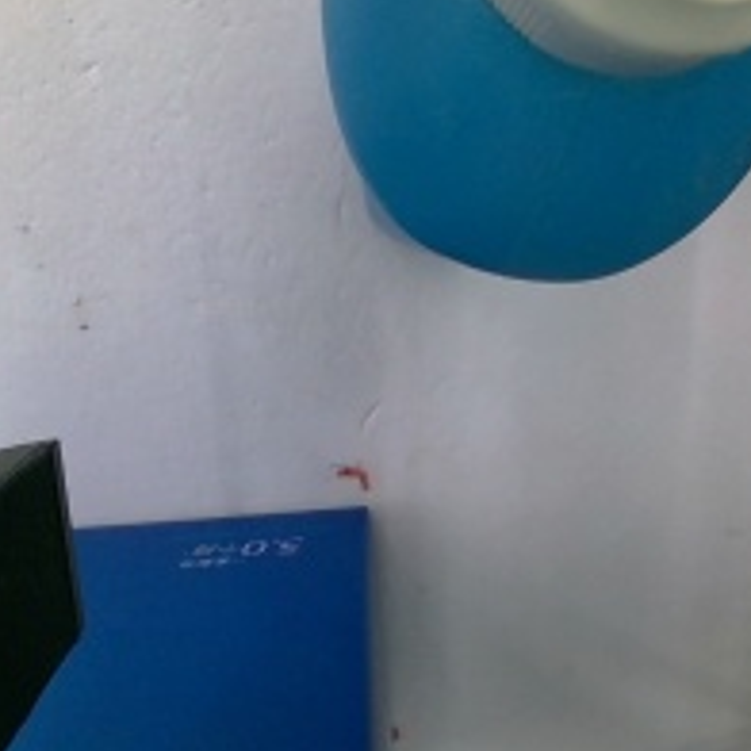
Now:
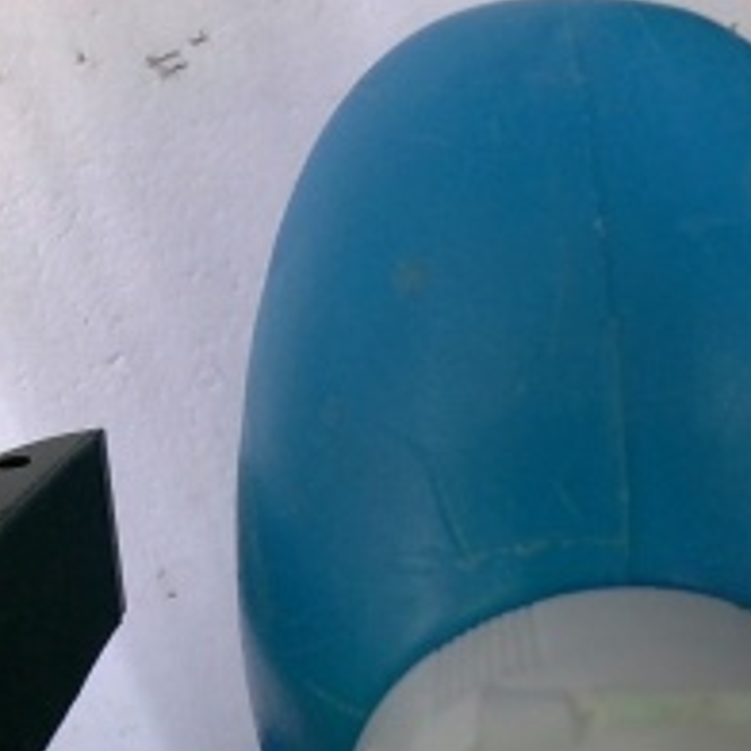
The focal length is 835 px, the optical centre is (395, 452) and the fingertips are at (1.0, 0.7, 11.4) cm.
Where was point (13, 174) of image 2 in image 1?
out of view
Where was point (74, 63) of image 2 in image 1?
out of view
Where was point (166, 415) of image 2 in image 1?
[126, 137]
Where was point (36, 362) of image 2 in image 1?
[8, 48]
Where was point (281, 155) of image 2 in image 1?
out of view
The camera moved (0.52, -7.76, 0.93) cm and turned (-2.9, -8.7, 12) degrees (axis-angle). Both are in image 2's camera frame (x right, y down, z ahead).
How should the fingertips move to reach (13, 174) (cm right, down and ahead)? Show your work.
In image 1: out of view, so can't triangulate
Depth by eye ≈ 21.5 cm
Right of the camera = (x - centre x) * depth / focal length = (13 - 395) * 21.5 / 835 = -9.8 cm
Down from the camera = (y - centre y) * depth / focal length = (174 - 452) * 21.5 / 835 = -7.2 cm
Offset = (right, down, depth) - fingertips = (-9.8, -7.2, 21.5) - (1.0, 0.7, 11.4) = (-10.8, -7.9, 10.1) cm
Would the fingertips close on that exact spot? no
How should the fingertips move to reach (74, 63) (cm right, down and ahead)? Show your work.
In image 1: out of view, so can't triangulate
Depth by eye ≈ 20.5 cm
Right of the camera ≈ -7.9 cm
Down from the camera ≈ -9.7 cm
Offset = (right, down, depth) - fingertips = (-7.9, -9.7, 20.5) - (1.0, 0.7, 11.4) = (-8.9, -10.4, 9.1) cm
Would the fingertips close on that exact spot? no
